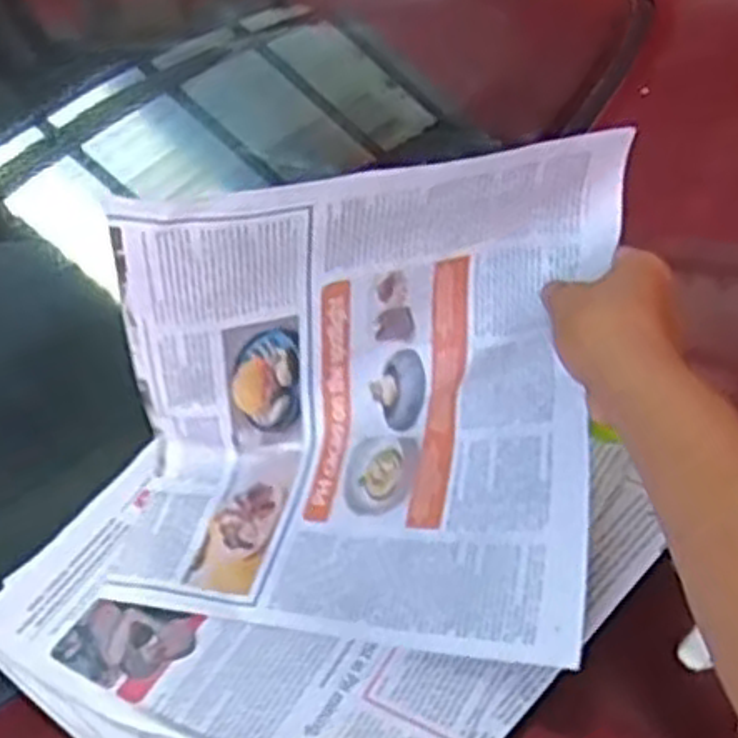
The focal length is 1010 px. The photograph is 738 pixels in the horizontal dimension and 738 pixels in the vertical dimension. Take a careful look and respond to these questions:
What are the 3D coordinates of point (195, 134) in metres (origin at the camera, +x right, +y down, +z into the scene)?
(-0.362, -0.490, 2.131)

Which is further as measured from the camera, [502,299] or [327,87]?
[327,87]

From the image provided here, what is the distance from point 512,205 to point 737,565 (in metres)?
0.261

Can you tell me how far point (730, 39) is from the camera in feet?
3.802

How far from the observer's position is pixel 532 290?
0.601 metres

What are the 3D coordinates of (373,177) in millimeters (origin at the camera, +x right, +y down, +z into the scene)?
(3, -98, 522)

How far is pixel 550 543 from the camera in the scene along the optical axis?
0.527 metres

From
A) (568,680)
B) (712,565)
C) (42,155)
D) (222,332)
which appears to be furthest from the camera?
(42,155)

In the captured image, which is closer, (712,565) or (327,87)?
(712,565)

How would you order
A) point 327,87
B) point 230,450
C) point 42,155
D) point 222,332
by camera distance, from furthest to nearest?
point 327,87
point 42,155
point 230,450
point 222,332

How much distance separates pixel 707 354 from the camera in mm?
890

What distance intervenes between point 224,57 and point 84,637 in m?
1.919

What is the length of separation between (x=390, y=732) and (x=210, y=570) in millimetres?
153

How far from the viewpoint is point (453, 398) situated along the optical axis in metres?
0.602

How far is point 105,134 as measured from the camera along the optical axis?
214.1 cm

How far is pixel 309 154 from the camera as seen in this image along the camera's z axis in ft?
7.816

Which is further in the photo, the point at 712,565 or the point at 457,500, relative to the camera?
the point at 457,500

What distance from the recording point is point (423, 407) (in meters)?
0.615

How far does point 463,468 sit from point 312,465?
0.103 meters

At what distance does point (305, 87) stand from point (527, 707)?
6.566 feet

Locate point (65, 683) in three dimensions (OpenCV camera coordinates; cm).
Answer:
(-17.1, 17.7, 56.9)

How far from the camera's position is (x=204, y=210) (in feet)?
1.684
